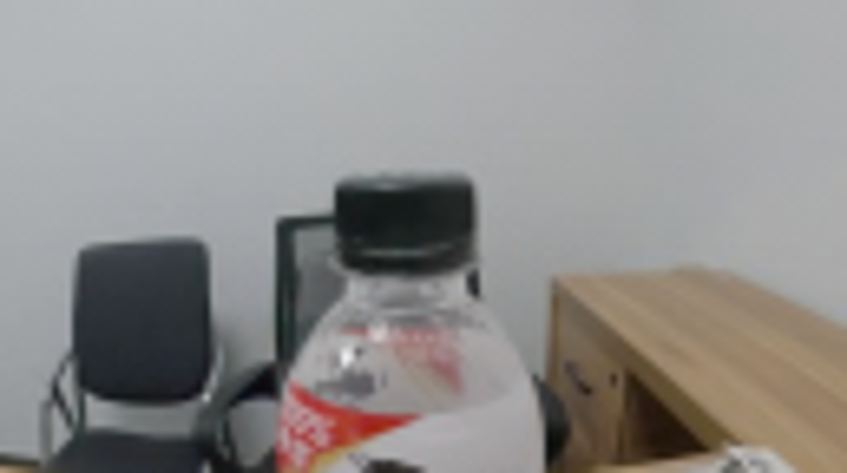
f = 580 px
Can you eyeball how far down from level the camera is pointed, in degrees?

About 9°.

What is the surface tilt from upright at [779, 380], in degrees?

About 90°.

